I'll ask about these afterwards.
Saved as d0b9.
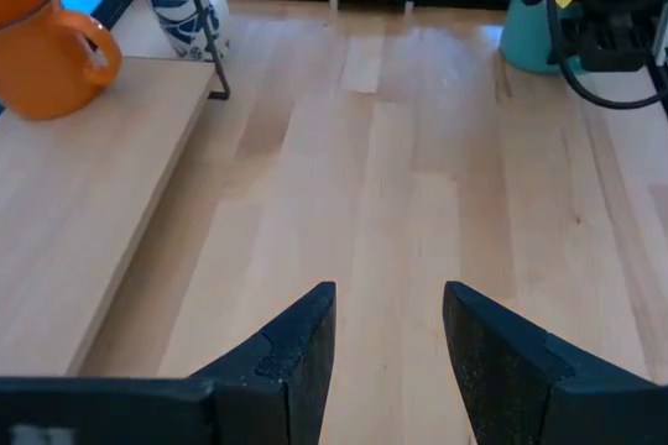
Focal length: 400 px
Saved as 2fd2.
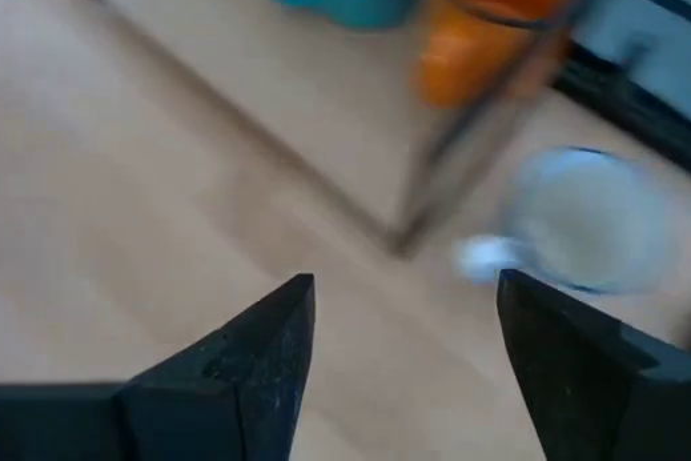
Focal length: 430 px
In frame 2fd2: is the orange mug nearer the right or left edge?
right

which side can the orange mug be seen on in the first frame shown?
left

